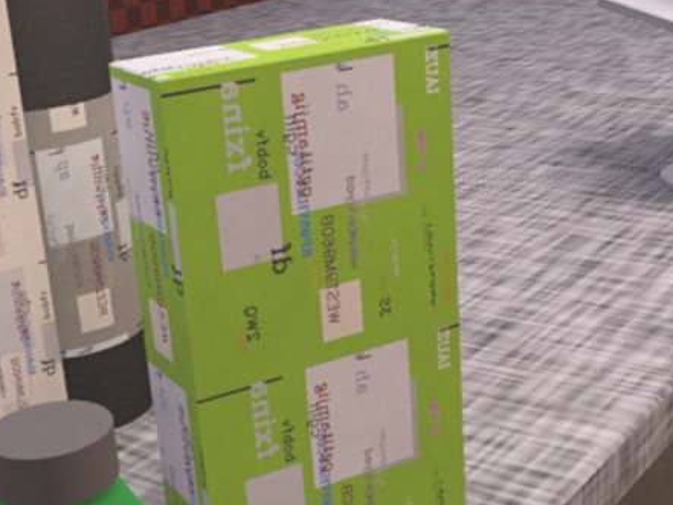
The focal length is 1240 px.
Input: The spot at x=226, y=394 or the spot at x=8, y=2, which one's closer?
Output: the spot at x=226, y=394
Input: For this image, determine the depth of the spot at x=264, y=104. Measure in cm.
Output: 37.4 cm
Input: How far is the box located at x=298, y=302 from me, looking through this camera in cm?
Output: 39.8 cm
Input: What's the range from the camera to the spot at x=197, y=447 in cm?
Output: 39.6 cm
Input: For my depth test, please say which of the spot at x=650, y=260 and the spot at x=533, y=77 is the farther object.
Output: the spot at x=533, y=77
